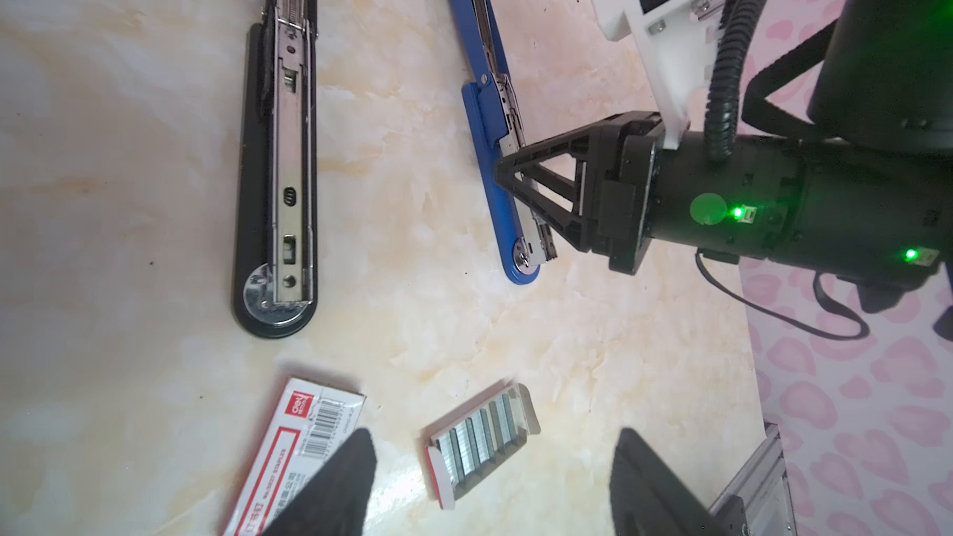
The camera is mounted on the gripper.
If you counted objects on each side of the photo's vertical midline, which side's count, left or right, would leave out the black stapler at column 276, row 178? Return JSON. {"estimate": "right"}
From the camera's view, which side of the gripper, right or left, is opposite the side the black stapler at column 276, row 178 is on? Return JSON. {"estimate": "right"}
